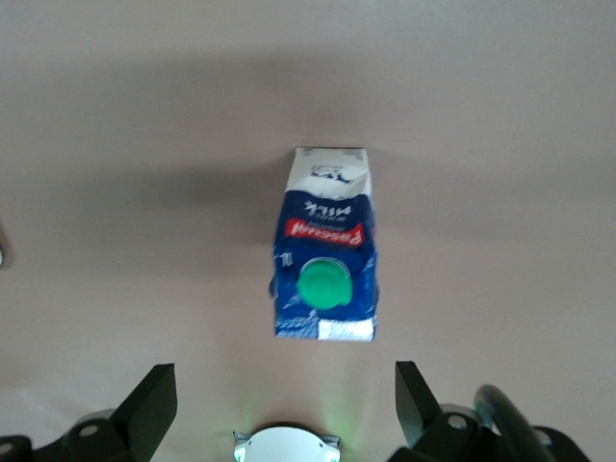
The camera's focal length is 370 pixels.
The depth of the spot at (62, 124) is 40 cm.
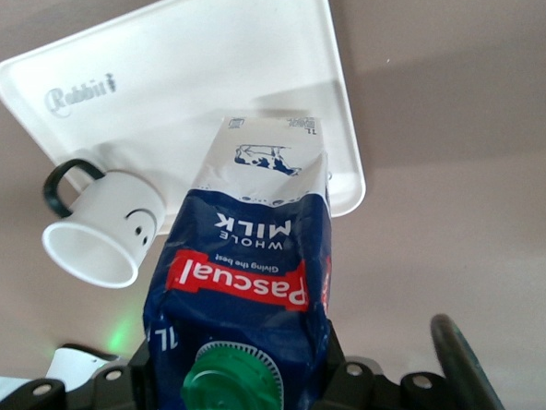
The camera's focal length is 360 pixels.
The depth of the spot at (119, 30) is 27 cm.
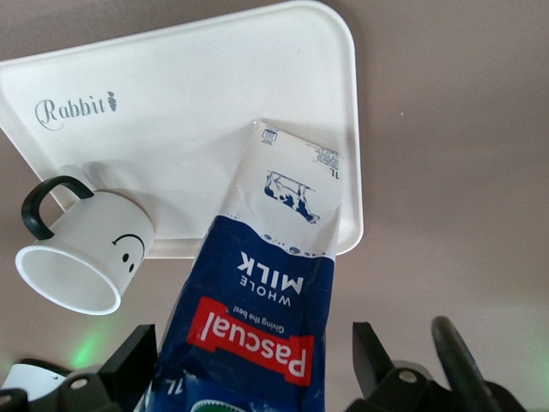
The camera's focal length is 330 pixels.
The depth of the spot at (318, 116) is 25 cm.
